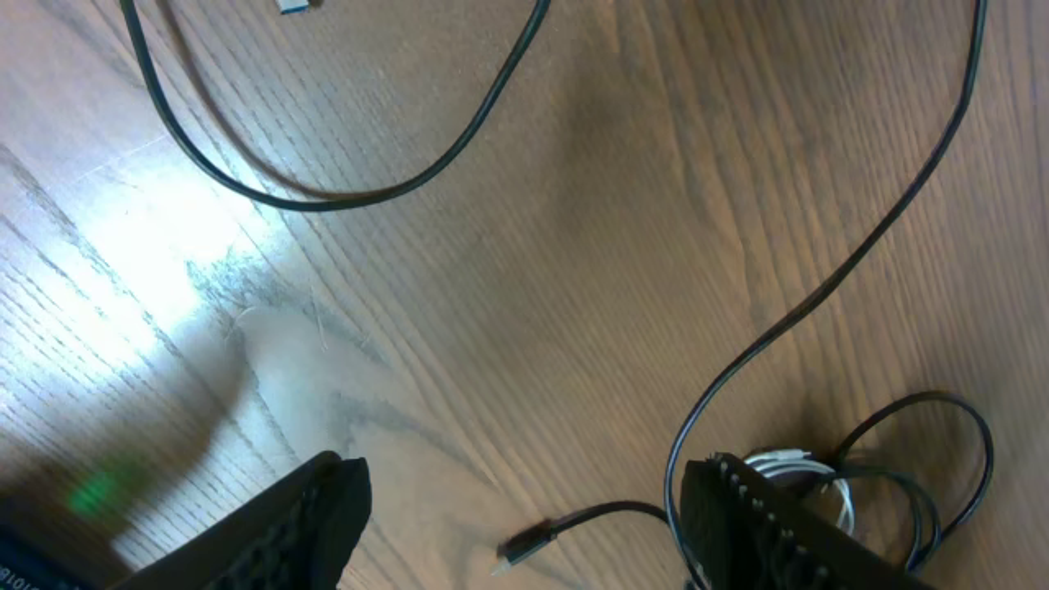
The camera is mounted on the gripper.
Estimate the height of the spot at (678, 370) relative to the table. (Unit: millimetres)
About 0 mm
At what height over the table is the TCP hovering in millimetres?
About 186 mm
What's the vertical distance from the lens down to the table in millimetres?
About 264 mm
